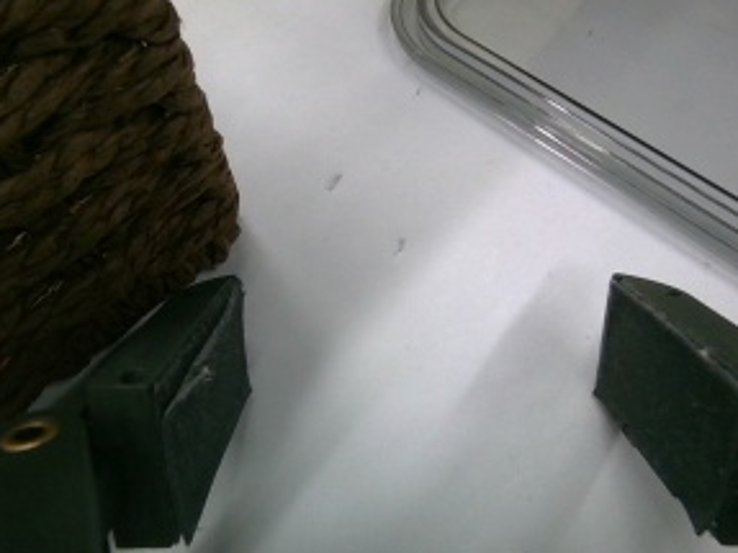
distance camera to the spot at pixel 338,261 ... 11.6 centimetres
the spot at pixel 623,510 z-depth ... 9.2 centimetres
farther object (the spot at pixel 374,541 | the spot at pixel 574,60) ... The spot at pixel 574,60
the spot at pixel 99,243 vs the spot at pixel 160,531 closest ... The spot at pixel 160,531
sensor-to-spot at pixel 281,135 distance ... 13.3 centimetres
distance between the spot at pixel 574,60 and the spot at pixel 160,531 ... 14.3 centimetres
